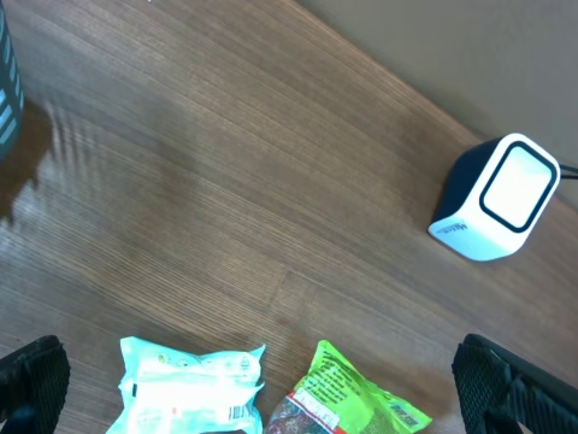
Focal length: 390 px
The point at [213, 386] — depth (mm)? 314 mm
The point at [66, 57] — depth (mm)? 347 mm
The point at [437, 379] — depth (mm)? 438 mm
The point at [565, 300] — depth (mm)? 533 mm
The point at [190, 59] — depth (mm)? 393 mm
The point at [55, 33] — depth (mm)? 347 mm
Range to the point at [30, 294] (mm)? 304 mm
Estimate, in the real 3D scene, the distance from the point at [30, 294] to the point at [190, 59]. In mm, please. 265 mm
